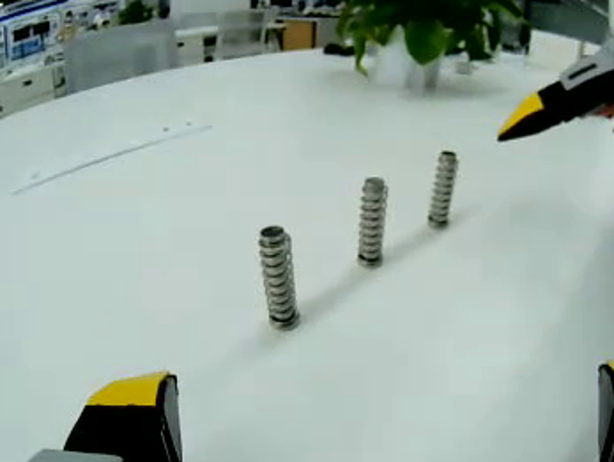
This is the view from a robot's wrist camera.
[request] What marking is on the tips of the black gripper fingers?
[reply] Yellow patches
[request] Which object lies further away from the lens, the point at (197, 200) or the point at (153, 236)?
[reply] The point at (197, 200)
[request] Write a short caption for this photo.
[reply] Upright metal springs on a white table
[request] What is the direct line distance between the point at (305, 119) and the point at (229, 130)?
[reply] 10.7cm
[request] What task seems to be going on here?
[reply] A robot seems to be picking up or arranging small items standing on a table.
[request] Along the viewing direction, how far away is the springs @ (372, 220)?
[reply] 22.6cm
